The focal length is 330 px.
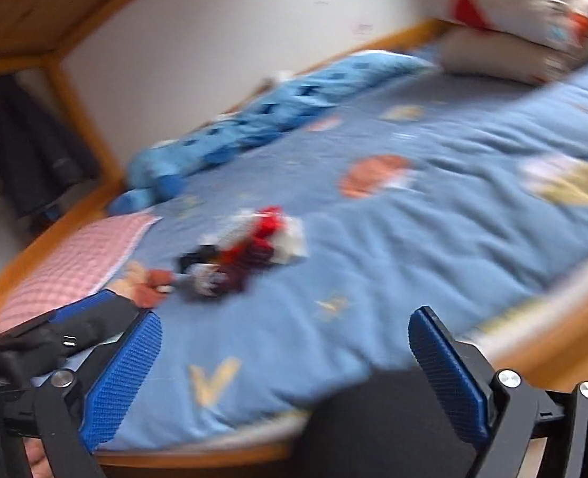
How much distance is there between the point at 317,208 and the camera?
563 millimetres

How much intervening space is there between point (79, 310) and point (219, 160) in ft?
3.895

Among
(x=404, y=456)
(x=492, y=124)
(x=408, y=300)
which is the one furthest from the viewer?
(x=492, y=124)

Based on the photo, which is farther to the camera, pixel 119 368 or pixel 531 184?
pixel 531 184

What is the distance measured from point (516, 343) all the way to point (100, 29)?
6.132 feet

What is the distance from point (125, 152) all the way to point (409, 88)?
4.439 feet

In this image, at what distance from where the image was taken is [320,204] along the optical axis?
1.882ft

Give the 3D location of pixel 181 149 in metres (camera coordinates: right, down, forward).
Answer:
(-0.484, -0.385, 1.306)

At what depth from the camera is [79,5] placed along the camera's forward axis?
942 millimetres

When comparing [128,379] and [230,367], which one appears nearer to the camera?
[128,379]

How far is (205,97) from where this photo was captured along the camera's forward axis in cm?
137.5

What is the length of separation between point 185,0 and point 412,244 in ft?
4.898

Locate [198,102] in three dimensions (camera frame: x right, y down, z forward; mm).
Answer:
(-445, -634, 1384)

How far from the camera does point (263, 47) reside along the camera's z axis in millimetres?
1285

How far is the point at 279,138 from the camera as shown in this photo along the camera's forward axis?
1.219 meters

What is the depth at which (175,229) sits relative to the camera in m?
0.882

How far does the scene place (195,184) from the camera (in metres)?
1.248

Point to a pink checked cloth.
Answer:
(79, 259)
